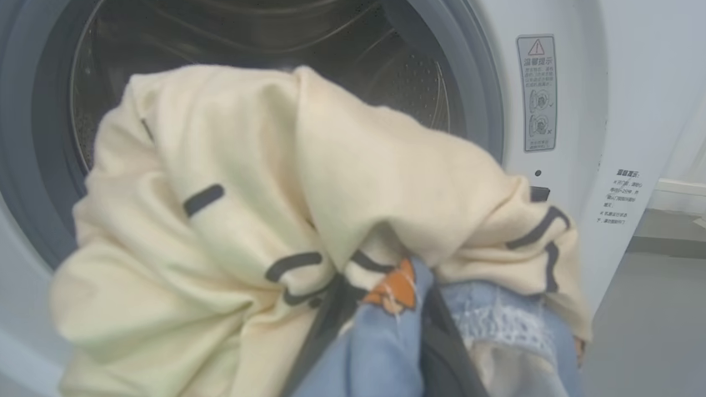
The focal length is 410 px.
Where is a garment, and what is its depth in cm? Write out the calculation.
Location: (270, 185)
Edge pixels: (68, 340), (484, 151)
Size in the image = √((484 − 68)² + (340 − 151)²) = 457 px
True size ≈ 10.2 cm
Depth = focal length × true size / size in the image = 410 × 10.2 / 457 = 9.2 cm
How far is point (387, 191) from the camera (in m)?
0.080
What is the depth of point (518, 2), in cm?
25.0
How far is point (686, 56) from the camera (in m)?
0.271
